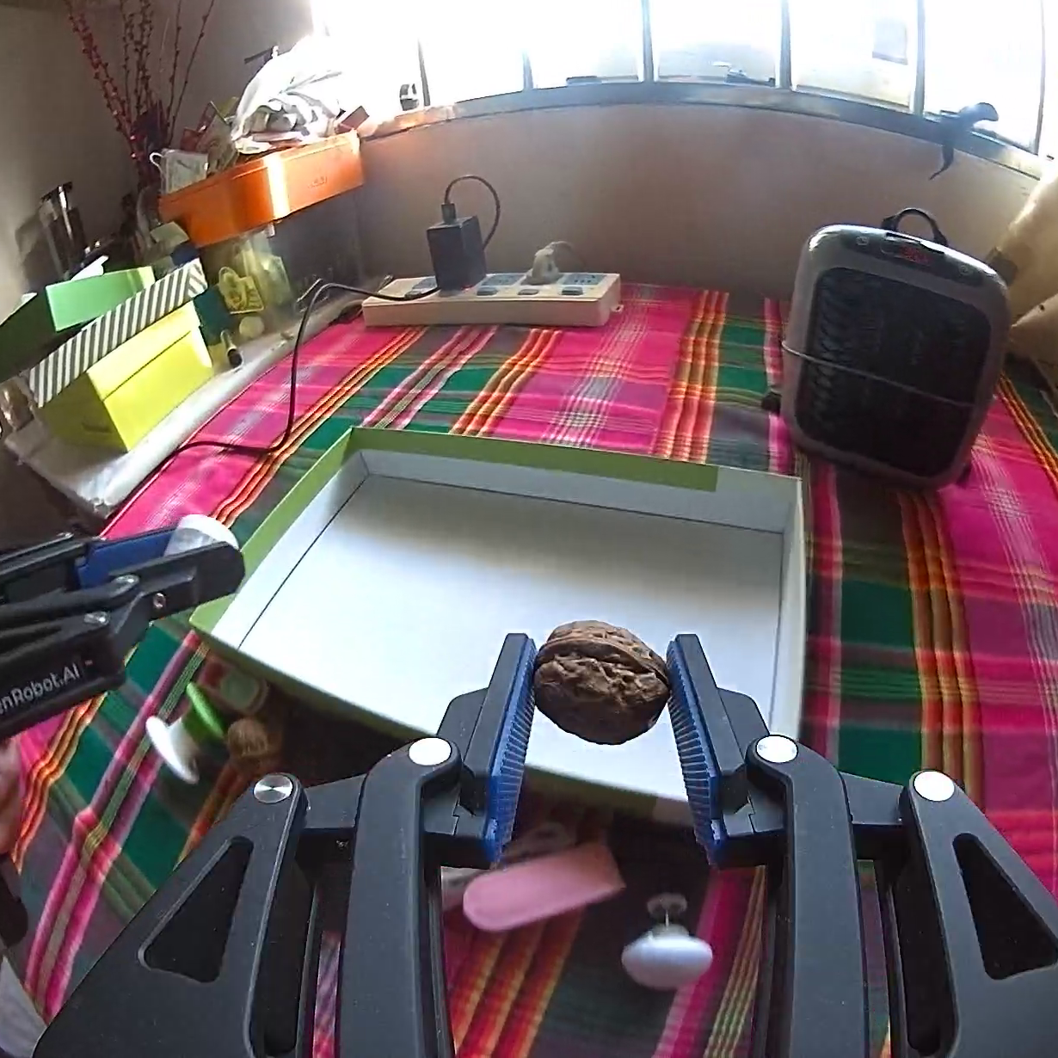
Compared to 6.8 centimetres, is the rough brown walnut @ (601, 683) wider?
1) Yes 2) No

2

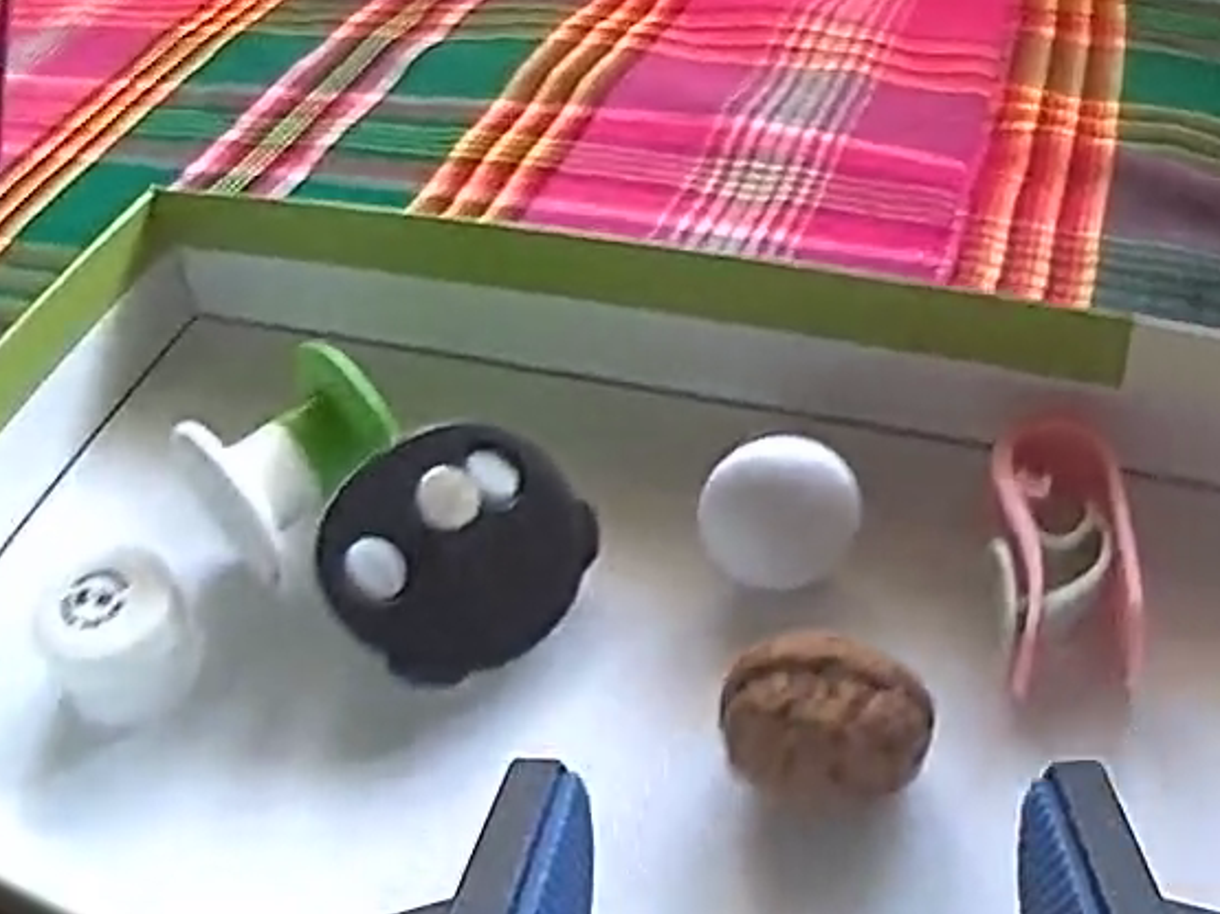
Compared to 5.9 centimetres, is the white ball @ (783, 506) wider?
1) No 2) Yes

1

